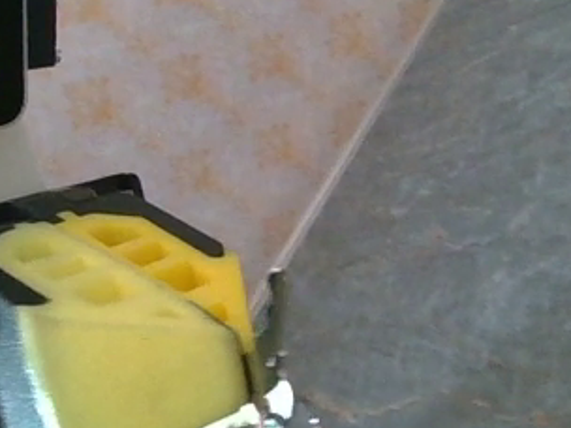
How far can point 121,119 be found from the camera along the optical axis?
712 millimetres

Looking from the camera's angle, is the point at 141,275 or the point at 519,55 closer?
the point at 141,275

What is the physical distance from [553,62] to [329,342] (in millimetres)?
275

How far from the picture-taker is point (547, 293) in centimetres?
44.7

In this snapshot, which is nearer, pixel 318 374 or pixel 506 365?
pixel 506 365

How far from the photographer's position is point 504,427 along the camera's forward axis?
421 millimetres

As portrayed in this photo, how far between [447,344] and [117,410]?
1.286 ft

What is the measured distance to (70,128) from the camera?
693mm

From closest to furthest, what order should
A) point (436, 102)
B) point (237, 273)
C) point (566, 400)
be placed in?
point (237, 273) < point (566, 400) < point (436, 102)

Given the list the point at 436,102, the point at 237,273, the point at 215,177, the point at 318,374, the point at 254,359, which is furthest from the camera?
the point at 215,177

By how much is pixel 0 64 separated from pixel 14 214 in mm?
35

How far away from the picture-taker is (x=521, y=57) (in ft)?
1.938

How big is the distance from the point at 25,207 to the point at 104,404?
2.58 inches

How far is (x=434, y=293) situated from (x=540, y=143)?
129mm

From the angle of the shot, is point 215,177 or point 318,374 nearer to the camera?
point 318,374

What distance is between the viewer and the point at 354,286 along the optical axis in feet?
1.975

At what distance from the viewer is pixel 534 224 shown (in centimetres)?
48.7

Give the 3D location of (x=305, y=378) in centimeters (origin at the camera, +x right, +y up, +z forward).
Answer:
(1.5, -13.1, 58.7)

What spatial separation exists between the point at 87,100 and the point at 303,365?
323 mm

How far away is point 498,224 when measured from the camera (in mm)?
512

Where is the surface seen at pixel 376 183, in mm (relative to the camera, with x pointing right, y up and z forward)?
(81, 28, 658)

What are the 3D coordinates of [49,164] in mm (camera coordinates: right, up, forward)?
(-224, 47, 689)

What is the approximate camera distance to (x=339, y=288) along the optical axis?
0.619 m
